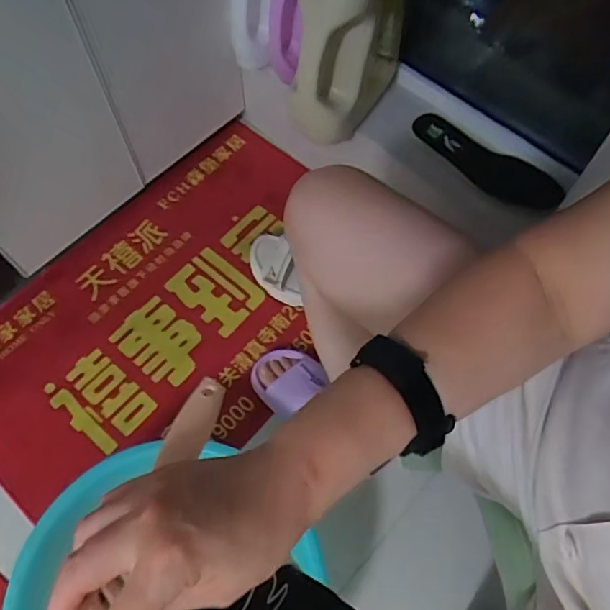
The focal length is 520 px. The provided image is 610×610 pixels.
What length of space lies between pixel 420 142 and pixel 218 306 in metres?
0.461

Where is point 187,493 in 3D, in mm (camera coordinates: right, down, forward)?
(-62, 100, 278)

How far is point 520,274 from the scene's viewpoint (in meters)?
0.320

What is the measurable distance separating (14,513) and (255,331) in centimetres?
46.7

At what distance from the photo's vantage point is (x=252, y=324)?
953 millimetres

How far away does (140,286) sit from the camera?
97.9 cm

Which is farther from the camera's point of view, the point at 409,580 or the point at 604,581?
the point at 409,580

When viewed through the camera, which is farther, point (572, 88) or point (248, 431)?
point (572, 88)

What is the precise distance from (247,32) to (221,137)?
0.935ft

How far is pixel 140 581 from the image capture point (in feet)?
0.819

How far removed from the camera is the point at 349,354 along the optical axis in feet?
2.052

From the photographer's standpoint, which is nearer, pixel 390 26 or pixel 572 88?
pixel 390 26

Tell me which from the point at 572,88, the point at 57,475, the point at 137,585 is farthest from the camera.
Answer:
the point at 572,88

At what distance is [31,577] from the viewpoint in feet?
2.130

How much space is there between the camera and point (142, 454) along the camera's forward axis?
69.4 cm

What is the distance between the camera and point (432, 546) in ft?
2.796

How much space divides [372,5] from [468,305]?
71.6 cm

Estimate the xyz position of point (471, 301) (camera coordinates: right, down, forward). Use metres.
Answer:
(0.102, -0.002, 0.320)

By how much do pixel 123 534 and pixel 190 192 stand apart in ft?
2.910

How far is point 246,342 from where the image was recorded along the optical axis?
3.089 ft

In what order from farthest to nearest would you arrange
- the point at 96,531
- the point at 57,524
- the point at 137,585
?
the point at 57,524
the point at 96,531
the point at 137,585

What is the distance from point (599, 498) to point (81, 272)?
3.027 feet

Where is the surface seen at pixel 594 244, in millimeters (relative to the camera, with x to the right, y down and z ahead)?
(164, -34, 297)
